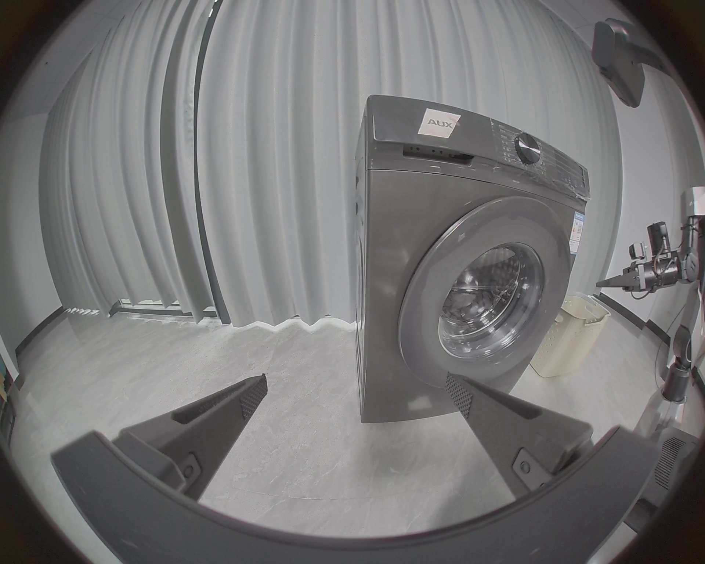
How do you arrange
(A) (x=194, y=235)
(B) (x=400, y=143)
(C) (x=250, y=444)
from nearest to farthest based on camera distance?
(B) (x=400, y=143) < (C) (x=250, y=444) < (A) (x=194, y=235)

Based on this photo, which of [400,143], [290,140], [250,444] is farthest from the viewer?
[290,140]

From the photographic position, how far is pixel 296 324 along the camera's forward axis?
3.563 feet

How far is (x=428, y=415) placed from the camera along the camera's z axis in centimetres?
54.5

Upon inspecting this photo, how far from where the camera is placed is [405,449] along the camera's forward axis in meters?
0.463

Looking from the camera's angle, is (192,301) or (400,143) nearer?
(400,143)

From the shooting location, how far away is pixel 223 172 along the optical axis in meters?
0.694

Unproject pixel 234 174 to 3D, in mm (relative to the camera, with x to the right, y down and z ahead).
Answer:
(-520, -475, 698)

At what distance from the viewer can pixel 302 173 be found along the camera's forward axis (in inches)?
28.83

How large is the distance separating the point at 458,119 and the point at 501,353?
1.880 ft

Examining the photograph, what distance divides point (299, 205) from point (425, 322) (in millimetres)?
697

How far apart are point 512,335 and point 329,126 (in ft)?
3.197

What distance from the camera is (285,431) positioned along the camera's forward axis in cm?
51.8

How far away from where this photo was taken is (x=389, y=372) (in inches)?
16.89

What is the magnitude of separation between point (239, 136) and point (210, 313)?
3.373ft

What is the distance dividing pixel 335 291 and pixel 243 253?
0.500 metres

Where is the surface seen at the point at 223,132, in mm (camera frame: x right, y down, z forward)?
(-568, -667, 613)

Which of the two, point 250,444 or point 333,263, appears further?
point 333,263

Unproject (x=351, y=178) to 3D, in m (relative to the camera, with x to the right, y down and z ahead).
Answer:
(0.004, -0.425, 0.727)

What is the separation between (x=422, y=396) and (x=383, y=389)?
13.5 cm

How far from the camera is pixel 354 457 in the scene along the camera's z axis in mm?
448

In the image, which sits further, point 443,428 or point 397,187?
point 443,428

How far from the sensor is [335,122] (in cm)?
63.3
